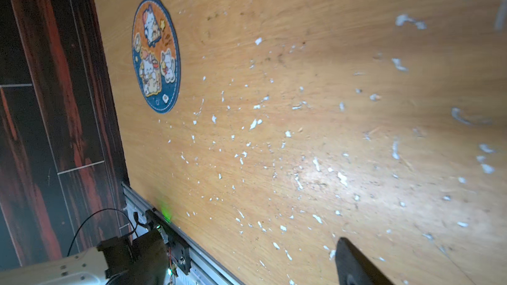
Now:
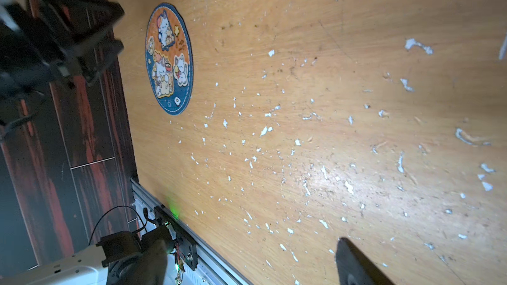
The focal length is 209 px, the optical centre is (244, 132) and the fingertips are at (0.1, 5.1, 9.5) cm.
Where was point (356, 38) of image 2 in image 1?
[345, 18]
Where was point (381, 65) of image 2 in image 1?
[371, 45]
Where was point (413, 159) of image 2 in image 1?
[408, 144]
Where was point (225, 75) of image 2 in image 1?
[212, 68]
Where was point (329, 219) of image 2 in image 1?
[323, 213]
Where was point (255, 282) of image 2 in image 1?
[249, 284]
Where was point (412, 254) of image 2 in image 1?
[410, 246]
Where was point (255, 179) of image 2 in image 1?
[246, 176]
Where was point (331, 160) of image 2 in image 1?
[323, 150]
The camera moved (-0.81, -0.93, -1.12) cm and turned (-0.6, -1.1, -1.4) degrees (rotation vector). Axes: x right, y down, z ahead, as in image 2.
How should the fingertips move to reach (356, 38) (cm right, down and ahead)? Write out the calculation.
In image 1: (345, 18)
Lens distortion: small
Corrected for the turn = (345, 18) rotated by (0.6, 1.1, 1.4) degrees = (353, 17)
Parallax in y = 17 − 38 = -21 px
Pixels from centre = 17 − 132 = -115 px
Depth = (focal length × move down − pixels from centre × move ahead) / parallax = (209 × (-0.93) − (-115) × (-1.12)) / (-21) = (-194.37 − 128.8) / (-21) = -323.17 / (-21) = 15.4 cm
Right of the camera ≈ 8.2 cm
Down from the camera ≈ -6.4 cm
From the fingertips = (right, down, depth) − fingertips = (8.2, -6.4, 15.4) − (0.1, 5.1, 9.5) = (8.1, -11.5, 5.9) cm
Between the fingers? no
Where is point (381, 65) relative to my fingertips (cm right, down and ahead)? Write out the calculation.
In image 1: (371, 45)
Lens distortion: small
Corrected for the turn = (371, 45) rotated by (0.6, 1.1, 1.4) degrees = (379, 45)
Parallax in y = 45 − 65 = -20 px
Pixels from centre = 45 − 132 = -87 px
Depth = (focal length × move down − pixels from centre × move ahead) / parallax = (209 × (-0.93) − (-87) × (-1.12)) / (-20) = (-194.37 − 97.44) / (-20) = -291.81 / (-20) = 14.6 cm
Right of the camera ≈ 9.6 cm
Down from the camera ≈ -4.4 cm
From the fingertips = (right, down, depth) − fingertips = (9.6, -4.4, 14.6) − (0.1, 5.1, 9.5) = (9.5, -9.5, 5.1) cm
Between the fingers? no
